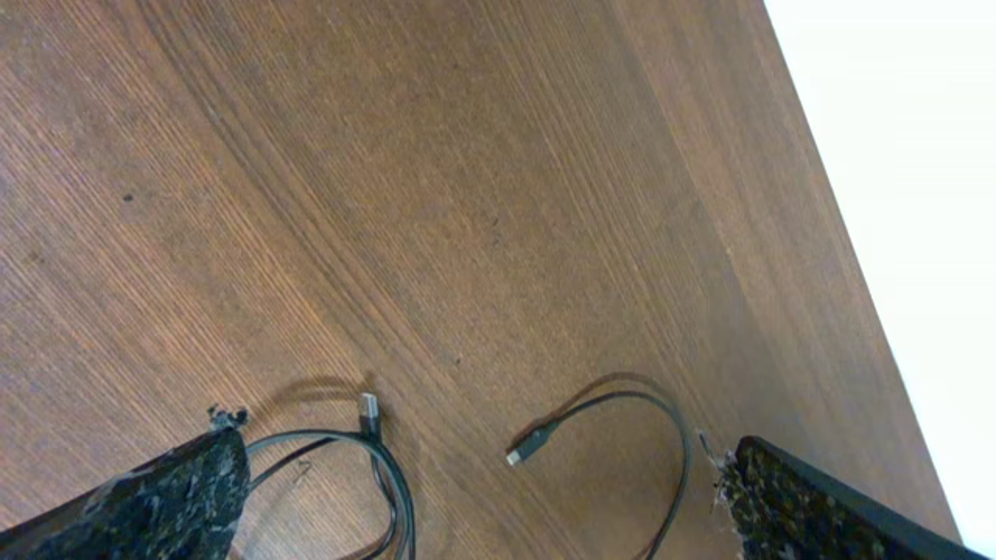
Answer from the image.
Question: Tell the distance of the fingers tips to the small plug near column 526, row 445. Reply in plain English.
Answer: Straight-line range from the fingertips to the small plug near column 526, row 445: 25.5 cm.

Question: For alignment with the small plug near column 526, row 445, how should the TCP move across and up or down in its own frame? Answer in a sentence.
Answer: Aligning the claw with the small plug near column 526, row 445 in the end effector's frame takes 1.8 cm right and 17.5 cm down.

